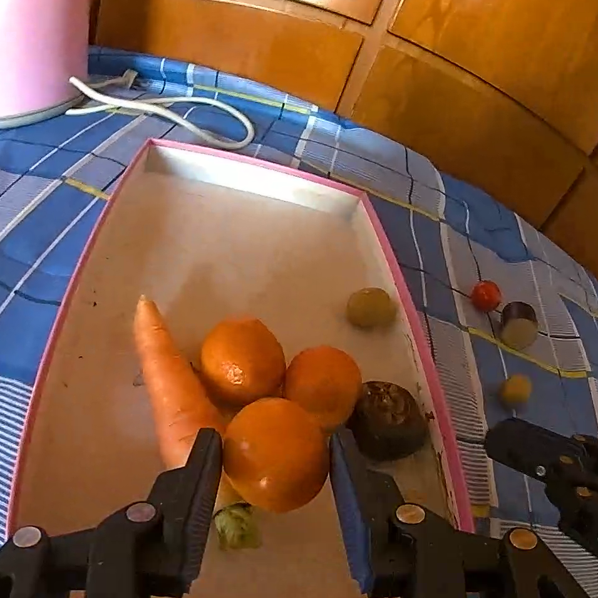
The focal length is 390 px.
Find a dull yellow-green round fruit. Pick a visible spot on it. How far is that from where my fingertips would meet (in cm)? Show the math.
Where the fingertips would meet: pixel (272, 438), depth ~ 13.1 cm
Dull yellow-green round fruit: pixel (372, 307), depth ~ 23.2 cm
Ahead = object depth - fingertip depth = 23.2 - 13.1 = 10.1 cm
Right of the fingertips ~ 6.1 cm
Down from the fingertips ~ -5.4 cm
Straight-line distance = sqrt(ahead**2 + right**2 + down**2) = sqrt(10.1**2 + 6.1**2 + (-5.4)**2) = 13.0 cm
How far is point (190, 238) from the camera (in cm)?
24.5
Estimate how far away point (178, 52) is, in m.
0.403
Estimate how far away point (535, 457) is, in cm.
13.6
